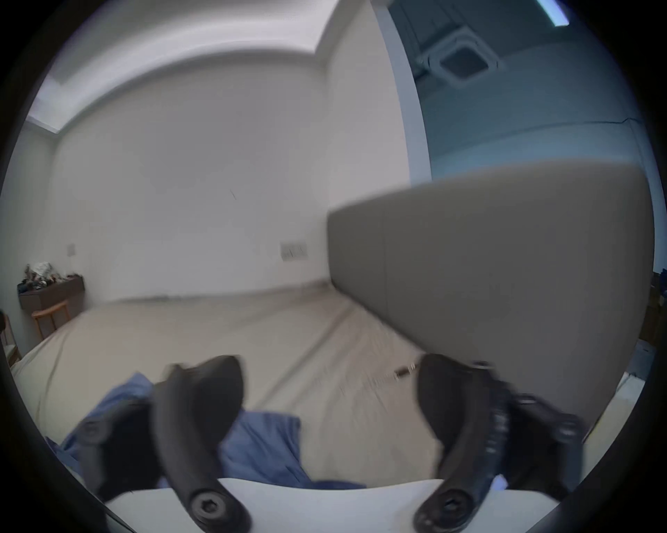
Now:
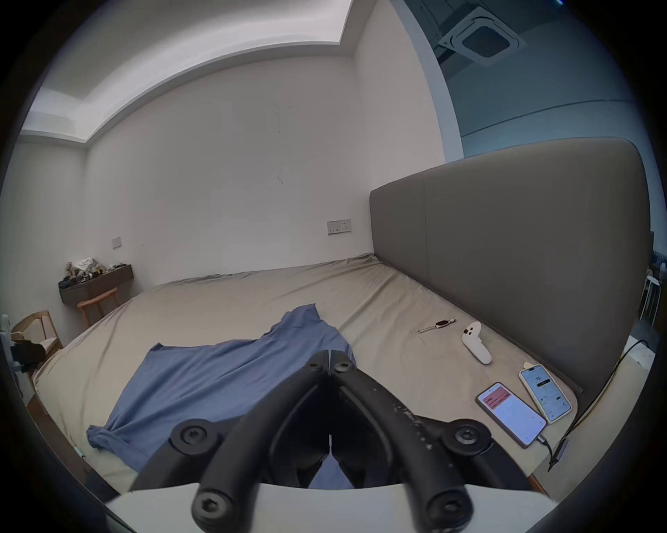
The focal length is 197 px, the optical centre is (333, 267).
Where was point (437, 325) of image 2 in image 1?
[395, 374]
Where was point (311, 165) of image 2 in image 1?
[268, 181]
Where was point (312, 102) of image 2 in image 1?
[276, 114]
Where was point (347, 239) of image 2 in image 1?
[302, 264]
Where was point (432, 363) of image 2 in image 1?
[388, 427]
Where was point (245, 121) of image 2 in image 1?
[205, 130]
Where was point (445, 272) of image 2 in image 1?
[406, 310]
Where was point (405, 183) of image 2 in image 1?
[365, 207]
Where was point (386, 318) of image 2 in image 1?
[336, 365]
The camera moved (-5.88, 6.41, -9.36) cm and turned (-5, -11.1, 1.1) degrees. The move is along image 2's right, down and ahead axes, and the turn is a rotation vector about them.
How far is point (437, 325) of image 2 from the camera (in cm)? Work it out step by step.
Match in image 1: (395, 374)
Lens distortion: too large to triangulate
Depth: about 53.4 cm
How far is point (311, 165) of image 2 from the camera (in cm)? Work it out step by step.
Match in image 1: (268, 181)
Lens distortion: too large to triangulate
Depth: about 131.7 cm
